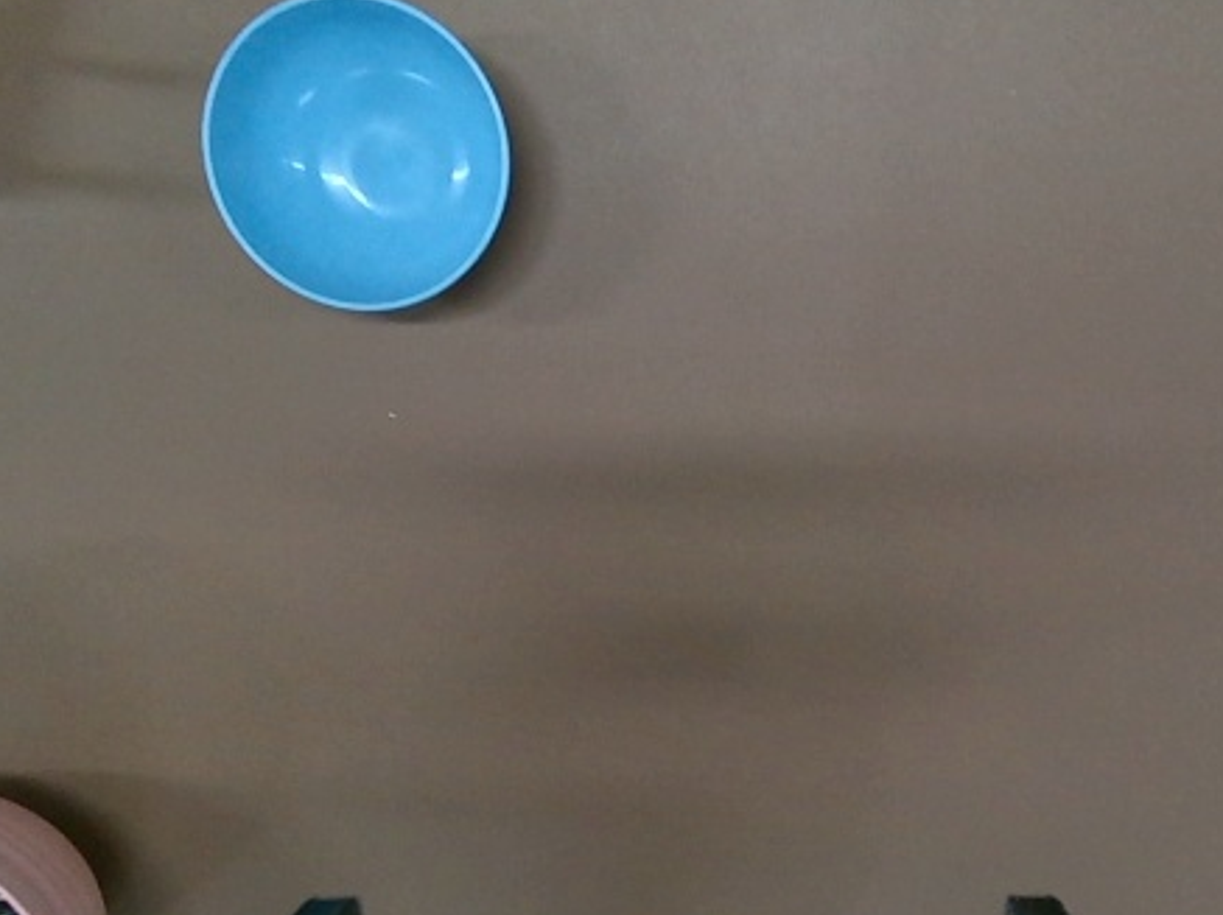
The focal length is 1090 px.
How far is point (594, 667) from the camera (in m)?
0.589
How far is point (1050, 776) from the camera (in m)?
0.604
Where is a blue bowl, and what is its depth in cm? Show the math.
Position in the image: (351, 132)
Opposite edges: (202, 149), (507, 149)
Span in pixels = 507 − 202 = 305 px
True span ≈ 13.2 cm
Depth = focal length × true span / span in pixels = 1090 × 13.2 / 305 = 47.2 cm
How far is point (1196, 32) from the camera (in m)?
0.504
